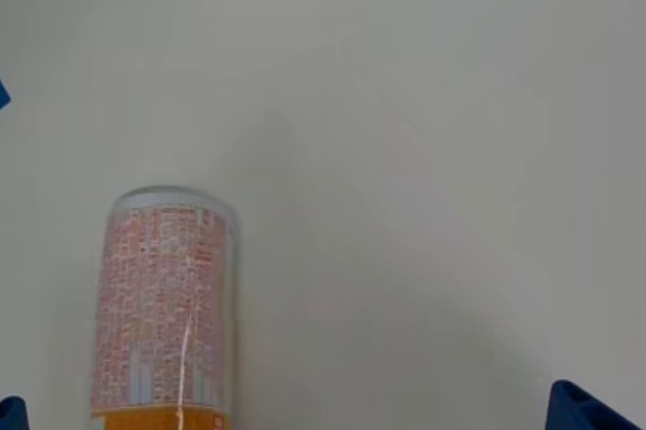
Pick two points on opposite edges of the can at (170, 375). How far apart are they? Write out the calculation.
Actual span: about 5.0 cm
Opposite edges: (94, 374), (231, 377)
Apparent span = sqrt((231 - 94)^2 + (377 - 374)^2) = 137 px
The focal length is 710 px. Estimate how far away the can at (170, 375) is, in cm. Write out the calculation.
Depth = focal length * actual span / apparent span = 710 * 5.0 / 137 = 25.9 cm
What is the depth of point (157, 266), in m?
0.27
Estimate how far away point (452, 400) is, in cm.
26.0
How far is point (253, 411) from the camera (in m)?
0.28
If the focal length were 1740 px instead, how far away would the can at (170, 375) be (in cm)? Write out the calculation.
Depth = focal length * actual span / apparent span = 1740 * 5.0 / 137 = 63.5 cm
